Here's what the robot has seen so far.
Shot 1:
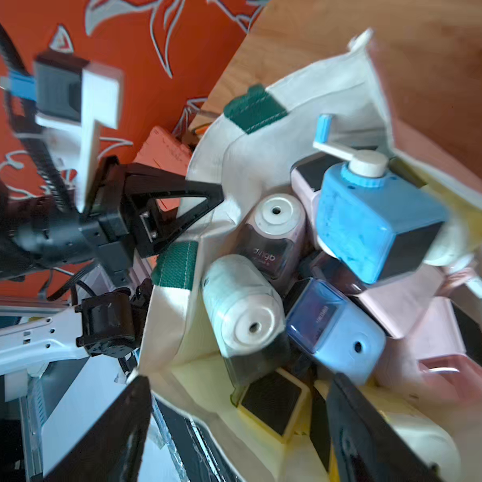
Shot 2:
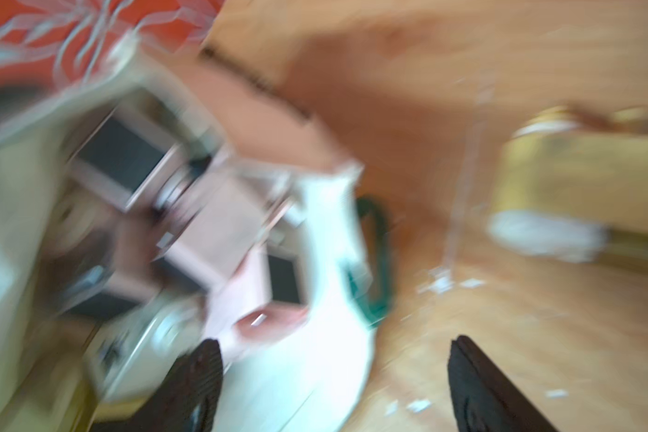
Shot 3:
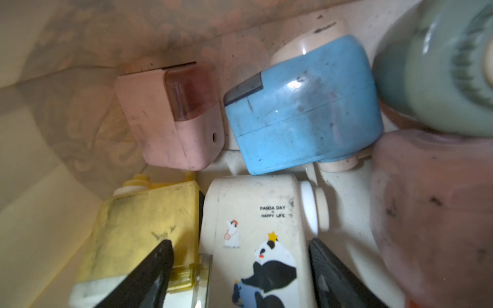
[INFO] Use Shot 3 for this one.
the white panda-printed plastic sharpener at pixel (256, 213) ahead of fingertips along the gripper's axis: 1.2 cm
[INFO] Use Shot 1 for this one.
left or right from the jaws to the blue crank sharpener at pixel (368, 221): right
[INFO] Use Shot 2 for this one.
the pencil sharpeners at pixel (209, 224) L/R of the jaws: left
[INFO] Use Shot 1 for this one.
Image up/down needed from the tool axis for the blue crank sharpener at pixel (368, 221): up
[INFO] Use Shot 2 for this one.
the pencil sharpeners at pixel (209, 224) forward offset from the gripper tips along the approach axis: 12.8 cm
